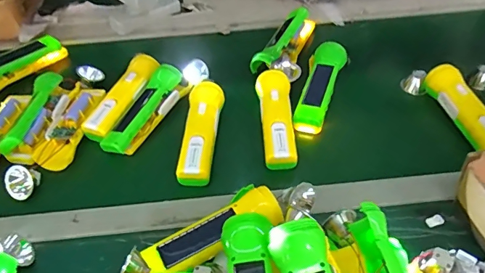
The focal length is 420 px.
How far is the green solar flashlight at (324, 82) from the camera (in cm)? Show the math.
Opposite edges: (335, 41), (300, 132)
True span ≈ 15.2 cm
Apparent span = √((335 - 300)² + (132 - 41)²) = 97 px
Depth = focal length · true span / apparent span = 420 · 15.2 / 97 = 65.8 cm
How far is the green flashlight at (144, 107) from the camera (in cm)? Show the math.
Opposite edges: (178, 69), (110, 152)
True span ≈ 16.4 cm
Apparent span = √((178 - 110)² + (152 - 69)²) = 107 px
Depth = focal length · true span / apparent span = 420 · 16.4 / 107 = 64.4 cm
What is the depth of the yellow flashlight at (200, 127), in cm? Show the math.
Opposite edges: (210, 80), (189, 186)
True span ≈ 15.4 cm
Apparent span = √((210 - 189)² + (186 - 80)²) = 108 px
Depth = focal length · true span / apparent span = 420 · 15.4 / 108 = 59.9 cm
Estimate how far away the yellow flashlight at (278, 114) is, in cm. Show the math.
Opposite edges: (270, 69), (281, 169)
True span ≈ 14.9 cm
Apparent span = √((281 - 270)² + (169 - 69)²) = 101 px
Depth = focal length · true span / apparent span = 420 · 14.9 / 101 = 62.0 cm
